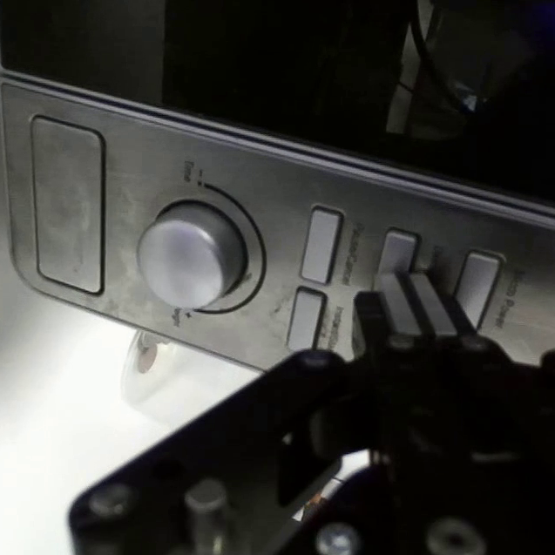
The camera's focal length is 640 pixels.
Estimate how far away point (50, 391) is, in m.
0.308
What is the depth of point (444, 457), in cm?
9.1
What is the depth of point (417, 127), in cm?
16.2
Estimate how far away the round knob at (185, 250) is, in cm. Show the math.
Actual size ≈ 3.0 cm
Endpoints: (155, 220), (227, 292)
Size in pixels = √((227 - 155)² + (292 - 220)²) = 102 px
Distance = focal length · actual size / size in pixels = 640 · 3.0 / 102 = 18.8 cm
